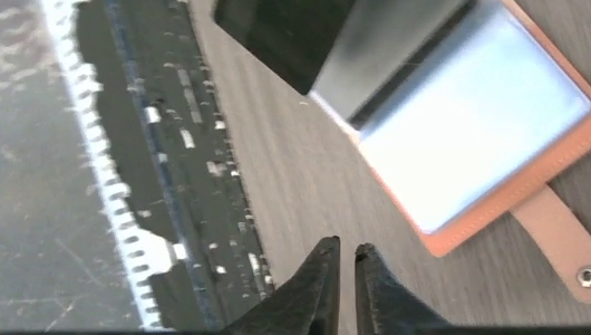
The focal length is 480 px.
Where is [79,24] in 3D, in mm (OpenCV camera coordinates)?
(-149, -100, 363)

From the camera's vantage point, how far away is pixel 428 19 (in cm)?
21.6

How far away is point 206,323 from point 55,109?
0.20 m

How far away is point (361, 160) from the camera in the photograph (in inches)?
10.30

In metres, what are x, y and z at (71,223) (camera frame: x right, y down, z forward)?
(-0.173, 0.045, 0.397)

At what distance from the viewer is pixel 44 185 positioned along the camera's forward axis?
41.0 centimetres

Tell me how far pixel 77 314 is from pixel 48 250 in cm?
5.7

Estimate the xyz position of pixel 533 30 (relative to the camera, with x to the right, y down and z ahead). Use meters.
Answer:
(0.104, -0.060, 0.202)

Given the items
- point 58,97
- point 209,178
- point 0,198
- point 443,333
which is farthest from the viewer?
point 0,198

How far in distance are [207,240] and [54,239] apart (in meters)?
0.16

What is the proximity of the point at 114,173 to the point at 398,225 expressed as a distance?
216 millimetres

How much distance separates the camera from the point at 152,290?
1.178 feet

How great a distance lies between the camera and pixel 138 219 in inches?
14.04

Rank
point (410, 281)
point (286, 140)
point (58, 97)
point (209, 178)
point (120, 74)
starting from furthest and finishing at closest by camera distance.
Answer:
1. point (58, 97)
2. point (120, 74)
3. point (209, 178)
4. point (286, 140)
5. point (410, 281)

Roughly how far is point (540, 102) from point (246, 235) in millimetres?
190

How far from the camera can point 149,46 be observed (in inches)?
13.13

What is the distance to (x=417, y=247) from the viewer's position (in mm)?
250

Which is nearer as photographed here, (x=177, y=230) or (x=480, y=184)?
(x=480, y=184)

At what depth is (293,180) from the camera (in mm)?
287

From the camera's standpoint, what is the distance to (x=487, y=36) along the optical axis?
0.21 meters

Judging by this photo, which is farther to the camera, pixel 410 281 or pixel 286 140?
pixel 286 140

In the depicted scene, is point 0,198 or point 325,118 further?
point 0,198
